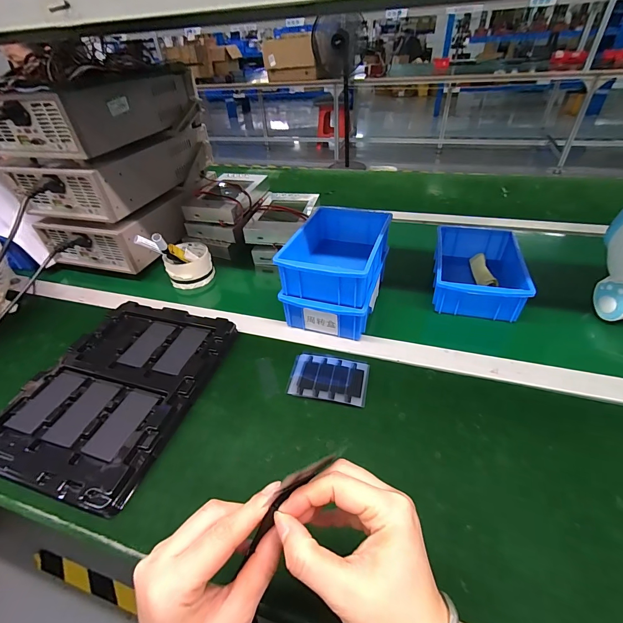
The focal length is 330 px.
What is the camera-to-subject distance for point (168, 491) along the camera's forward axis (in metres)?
0.348

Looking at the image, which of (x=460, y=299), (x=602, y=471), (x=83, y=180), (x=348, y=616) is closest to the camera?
(x=348, y=616)

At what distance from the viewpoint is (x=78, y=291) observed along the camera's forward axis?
65.0 centimetres

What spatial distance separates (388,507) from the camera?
19.2 cm

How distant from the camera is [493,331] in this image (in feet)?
2.115

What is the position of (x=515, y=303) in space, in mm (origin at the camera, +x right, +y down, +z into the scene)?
(307, -12, 496)

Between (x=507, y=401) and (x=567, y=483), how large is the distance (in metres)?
0.100

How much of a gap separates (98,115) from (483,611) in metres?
0.780

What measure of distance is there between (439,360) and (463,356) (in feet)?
0.120

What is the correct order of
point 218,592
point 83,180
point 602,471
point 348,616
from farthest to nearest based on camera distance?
point 83,180 → point 602,471 → point 218,592 → point 348,616

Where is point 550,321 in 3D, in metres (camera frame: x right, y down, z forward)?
(0.426, 0.018, 0.586)

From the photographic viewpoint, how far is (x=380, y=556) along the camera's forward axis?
18.2 cm

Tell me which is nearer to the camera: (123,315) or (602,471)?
(602,471)

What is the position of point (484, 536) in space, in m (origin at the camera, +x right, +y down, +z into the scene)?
(0.160, 0.208, 0.306)

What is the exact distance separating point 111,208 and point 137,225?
0.203ft

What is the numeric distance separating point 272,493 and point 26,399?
1.311ft

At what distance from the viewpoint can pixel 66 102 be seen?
0.478m

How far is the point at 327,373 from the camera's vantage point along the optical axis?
44.8 centimetres

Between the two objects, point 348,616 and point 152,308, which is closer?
point 348,616

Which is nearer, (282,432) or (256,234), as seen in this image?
(282,432)

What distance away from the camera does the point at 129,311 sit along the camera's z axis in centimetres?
55.0

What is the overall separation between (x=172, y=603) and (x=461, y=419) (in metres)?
0.341

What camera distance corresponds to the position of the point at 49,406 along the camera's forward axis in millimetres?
413
